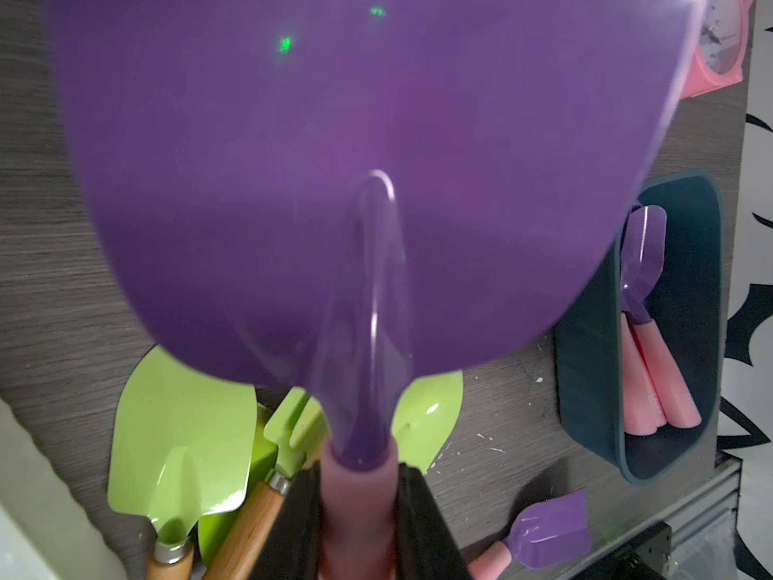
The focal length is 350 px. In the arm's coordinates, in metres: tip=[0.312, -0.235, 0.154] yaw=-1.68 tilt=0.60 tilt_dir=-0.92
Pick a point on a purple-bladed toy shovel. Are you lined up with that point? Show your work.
Purple-bladed toy shovel: at (642, 256)
Where the gripper would land if lowered straight down: (351, 490)
Gap right in the picture ≈ 0.361 m
Gap up in the picture ≈ 0.063 m
Picture right, in the arm's axes = (cos(yaw), sin(yaw)) = (cos(-1.68), sin(-1.68)) = (-0.109, -0.994)
Picture up, in the arm's axes = (-sin(yaw), cos(yaw)) = (0.994, -0.109)
Move = gap right · picture right + gap up · picture up = 0.361 · (-0.109, -0.994) + 0.063 · (0.994, -0.109) = (0.023, -0.366) m
Target = tip + move = (0.312, -0.235) + (0.023, -0.366) = (0.335, -0.601) m
Length of the move = √(0.023² + (-0.366)²) = 0.367 m
Lined up (within 0.02 m)? 0.367 ≥ 0.02, so no
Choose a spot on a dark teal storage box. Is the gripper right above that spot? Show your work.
Dark teal storage box: at (684, 301)
Where the gripper would land if lowered straight down: (351, 490)
Gap right in the picture ≈ 0.411 m
Gap up in the picture ≈ 0.021 m
Picture right, in the arm's axes = (cos(yaw), sin(yaw)) = (cos(-1.68), sin(-1.68)) = (-0.109, -0.994)
Picture up, in the arm's axes = (-sin(yaw), cos(yaw)) = (0.994, -0.109)
Move = gap right · picture right + gap up · picture up = 0.411 · (-0.109, -0.994) + 0.021 · (0.994, -0.109) = (-0.024, -0.411) m
Target = tip + move = (0.312, -0.235) + (-0.024, -0.411) = (0.288, -0.646) m
Length of the move = √((-0.024)² + (-0.411)²) = 0.412 m
Lined up (within 0.02 m)? 0.412 ≥ 0.02, so no
